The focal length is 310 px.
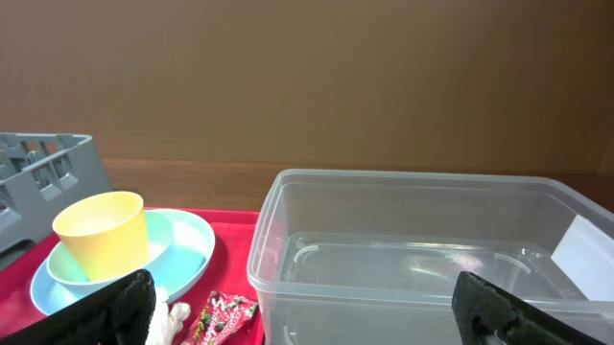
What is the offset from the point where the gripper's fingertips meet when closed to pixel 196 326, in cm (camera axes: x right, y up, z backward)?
(-9.8, -10.6, -18.7)

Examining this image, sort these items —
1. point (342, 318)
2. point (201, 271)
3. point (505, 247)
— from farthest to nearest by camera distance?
point (505, 247) → point (201, 271) → point (342, 318)

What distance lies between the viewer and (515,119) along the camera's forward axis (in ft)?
1.823

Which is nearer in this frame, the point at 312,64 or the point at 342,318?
the point at 342,318

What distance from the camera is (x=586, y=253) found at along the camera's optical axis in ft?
0.978

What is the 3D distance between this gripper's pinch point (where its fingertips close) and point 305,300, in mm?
122

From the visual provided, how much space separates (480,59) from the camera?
0.522 metres

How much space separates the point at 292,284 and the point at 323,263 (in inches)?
6.13

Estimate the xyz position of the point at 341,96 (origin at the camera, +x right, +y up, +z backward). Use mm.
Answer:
(67, 137, -569)

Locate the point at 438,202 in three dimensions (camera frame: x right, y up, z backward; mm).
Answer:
(153, -35, -352)

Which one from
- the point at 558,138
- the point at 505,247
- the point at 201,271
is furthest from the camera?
the point at 558,138

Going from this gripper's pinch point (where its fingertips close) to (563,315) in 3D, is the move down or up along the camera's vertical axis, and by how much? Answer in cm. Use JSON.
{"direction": "down", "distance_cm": 5.6}

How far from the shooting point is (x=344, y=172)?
1.152 feet

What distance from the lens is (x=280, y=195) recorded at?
1.046 ft

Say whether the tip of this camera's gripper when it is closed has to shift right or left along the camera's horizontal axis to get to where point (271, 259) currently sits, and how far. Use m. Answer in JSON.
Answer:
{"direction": "left", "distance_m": 0.028}

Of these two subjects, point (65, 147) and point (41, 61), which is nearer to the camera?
point (65, 147)

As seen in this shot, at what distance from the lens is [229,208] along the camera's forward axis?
473mm

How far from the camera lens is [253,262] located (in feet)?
0.734

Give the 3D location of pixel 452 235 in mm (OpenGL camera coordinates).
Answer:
(177, -76, -371)

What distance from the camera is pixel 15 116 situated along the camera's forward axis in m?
0.643

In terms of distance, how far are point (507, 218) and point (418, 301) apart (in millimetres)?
222

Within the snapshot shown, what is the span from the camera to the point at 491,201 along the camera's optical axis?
1.133ft

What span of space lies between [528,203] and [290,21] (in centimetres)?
43.6

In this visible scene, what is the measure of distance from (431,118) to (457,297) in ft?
1.739

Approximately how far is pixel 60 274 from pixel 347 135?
469mm

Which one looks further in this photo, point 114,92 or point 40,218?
point 114,92

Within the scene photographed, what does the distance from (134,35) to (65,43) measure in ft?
0.451
